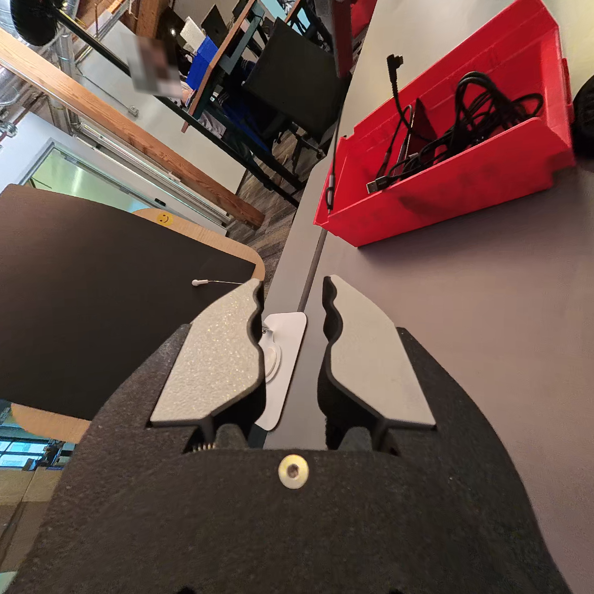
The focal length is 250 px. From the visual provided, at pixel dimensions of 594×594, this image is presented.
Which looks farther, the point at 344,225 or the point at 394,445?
the point at 344,225

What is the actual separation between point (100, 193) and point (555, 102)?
4775 millimetres

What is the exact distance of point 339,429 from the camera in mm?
335

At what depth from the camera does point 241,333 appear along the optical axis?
0.089 metres

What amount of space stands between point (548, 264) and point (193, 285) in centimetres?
43.5

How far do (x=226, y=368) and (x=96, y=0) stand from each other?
6.036 m

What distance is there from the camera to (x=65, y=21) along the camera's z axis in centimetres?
129.9

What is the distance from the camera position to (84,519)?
4.6 cm

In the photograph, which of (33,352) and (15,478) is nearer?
(33,352)

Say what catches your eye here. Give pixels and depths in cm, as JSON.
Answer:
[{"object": "brown wooden beam", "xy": [135, 131], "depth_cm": 242.4}, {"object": "matt grey tabletop", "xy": [466, 321], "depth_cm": 27.8}, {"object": "red plastic bin", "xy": [450, 205], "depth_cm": 32.1}]

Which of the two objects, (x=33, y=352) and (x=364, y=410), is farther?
(x=33, y=352)

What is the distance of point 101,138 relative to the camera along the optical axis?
371.1 centimetres

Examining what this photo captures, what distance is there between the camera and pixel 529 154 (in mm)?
237

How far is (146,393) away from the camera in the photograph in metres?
0.068

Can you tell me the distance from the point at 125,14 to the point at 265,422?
7.859 meters

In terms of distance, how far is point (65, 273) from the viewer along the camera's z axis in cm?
36.2

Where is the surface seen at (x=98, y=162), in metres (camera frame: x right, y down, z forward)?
(-2.650, -1.797, 3.332)

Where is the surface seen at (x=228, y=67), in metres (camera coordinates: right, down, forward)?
(-0.528, -1.767, 1.919)
